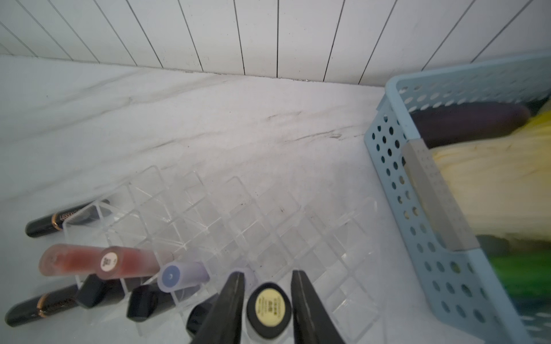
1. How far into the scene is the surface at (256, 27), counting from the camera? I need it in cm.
27.2 centimetres
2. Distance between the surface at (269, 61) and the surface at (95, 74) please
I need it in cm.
31.5 centimetres
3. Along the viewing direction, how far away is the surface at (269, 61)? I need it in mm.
308 millimetres
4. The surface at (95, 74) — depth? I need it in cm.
34.6 centimetres
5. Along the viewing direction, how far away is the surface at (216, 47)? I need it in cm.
30.3 centimetres
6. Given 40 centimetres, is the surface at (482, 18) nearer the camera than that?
Yes
